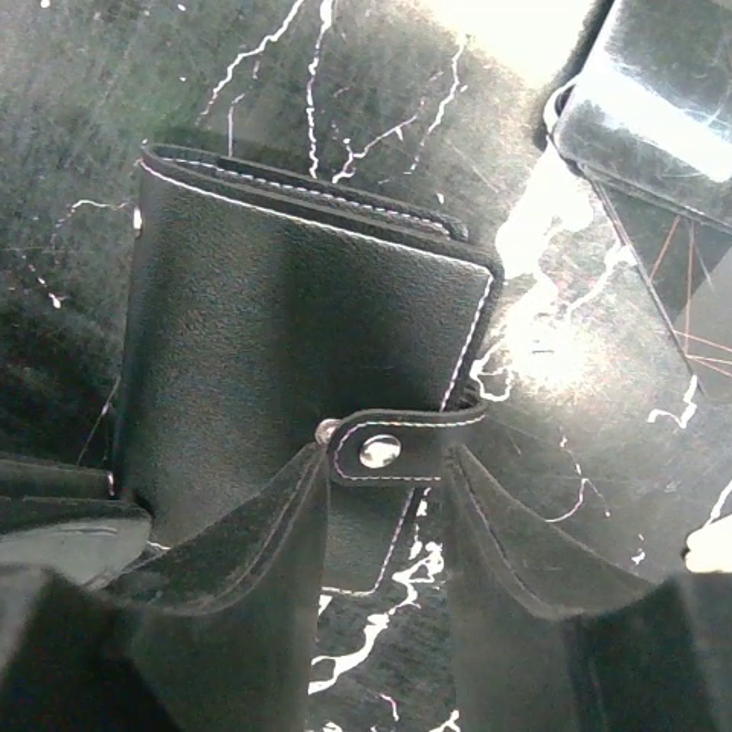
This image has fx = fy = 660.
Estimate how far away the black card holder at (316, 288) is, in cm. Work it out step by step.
Real size ≈ 7.9 cm
Edge pixels: (126, 342), (466, 372)
Size in the image = sqrt((466 - 126)^2 + (372 - 342)^2) = 341 px
Distance from the camera = focal length * real size / size in the image = 660 * 7.9 / 341 = 15.3 cm
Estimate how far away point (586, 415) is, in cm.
17.2
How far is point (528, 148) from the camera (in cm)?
14.5
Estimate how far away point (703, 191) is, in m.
0.137
